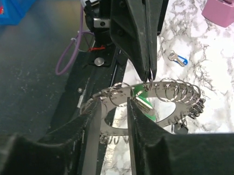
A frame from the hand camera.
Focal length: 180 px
camera to the point at x=169, y=41 distance pls
A rough figure will do. Don't use digits.
five hundred thirty-two millimetres
Is the green key at x=142, y=97 further away from the camera than the blue key at x=179, y=59?
no
State how much farther from the camera the point at x=4, y=64 is than the point at x=181, y=91. A rough figure will do. Don't use digits.
four hundred nineteen millimetres
From the blue key at x=179, y=59, how far is the point at x=70, y=0? A rough figure will do. Don't use digits.
five hundred eight millimetres
Which is closest to the camera between the point at x=22, y=22 and the point at x=91, y=154?
the point at x=91, y=154
